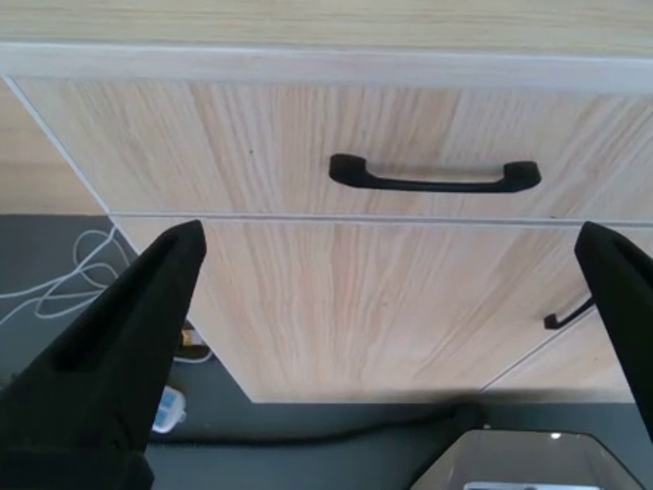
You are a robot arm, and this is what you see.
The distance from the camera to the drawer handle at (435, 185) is 11.1 in.
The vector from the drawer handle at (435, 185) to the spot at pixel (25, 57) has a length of 8.2 in.
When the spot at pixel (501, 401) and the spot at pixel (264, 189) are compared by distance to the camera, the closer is the spot at pixel (264, 189).
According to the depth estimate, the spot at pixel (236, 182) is 12.1 in from the camera.
